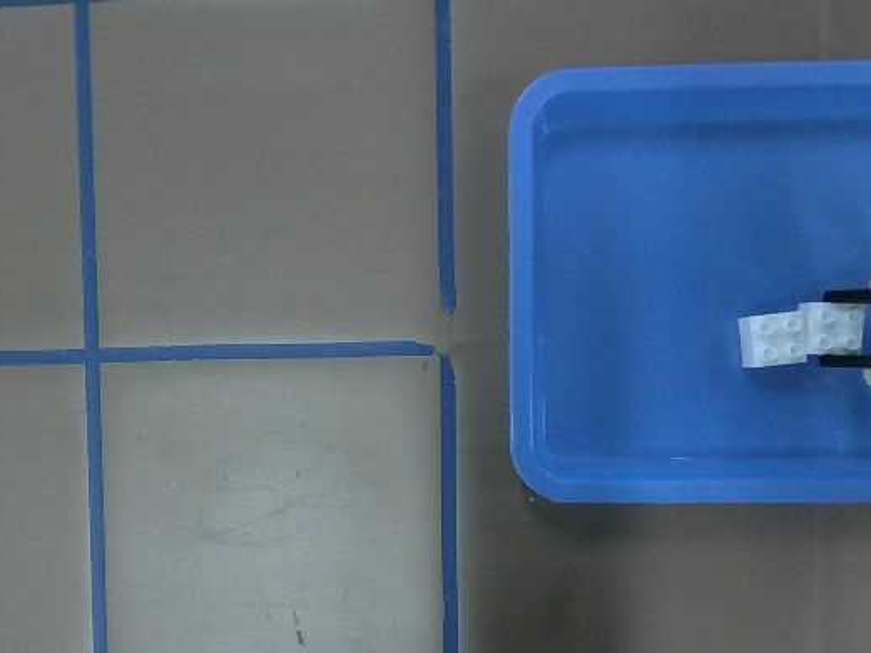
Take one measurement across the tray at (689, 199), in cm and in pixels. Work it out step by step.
Real span ≈ 26.4 cm
Edges: (710, 65), (710, 501)
Apparent span = 501 − 65 = 436 px
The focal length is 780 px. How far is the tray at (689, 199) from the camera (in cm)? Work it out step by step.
Depth = focal length × real span ÷ apparent span = 780 × 26.4 ÷ 436 = 47.2 cm
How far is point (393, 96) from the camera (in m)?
0.510
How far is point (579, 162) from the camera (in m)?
0.504
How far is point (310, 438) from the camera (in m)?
0.522
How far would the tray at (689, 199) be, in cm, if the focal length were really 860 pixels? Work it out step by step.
Depth = focal length × real span ÷ apparent span = 860 × 26.4 ÷ 436 = 52.1 cm
